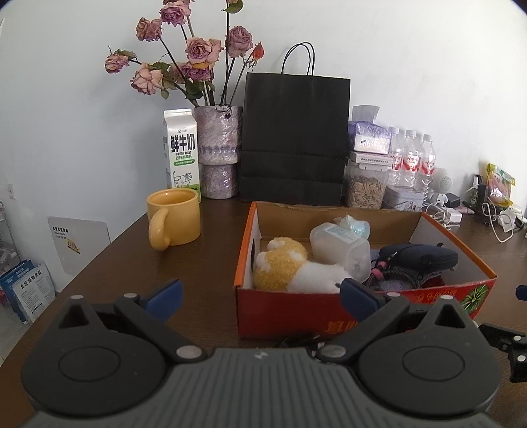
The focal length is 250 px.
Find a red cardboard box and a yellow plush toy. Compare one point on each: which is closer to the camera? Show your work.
Red cardboard box: at (266, 314), depth ~ 21.2 cm
Yellow plush toy: at (282, 268), depth ~ 26.3 cm
Compare the depths: 21.2 < 26.3
Answer: red cardboard box
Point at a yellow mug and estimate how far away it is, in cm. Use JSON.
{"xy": [173, 208], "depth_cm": 37.8}
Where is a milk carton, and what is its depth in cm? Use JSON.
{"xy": [180, 140], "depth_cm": 52.2}
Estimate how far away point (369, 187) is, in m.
0.577
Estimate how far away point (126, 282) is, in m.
0.306
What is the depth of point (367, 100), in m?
0.597
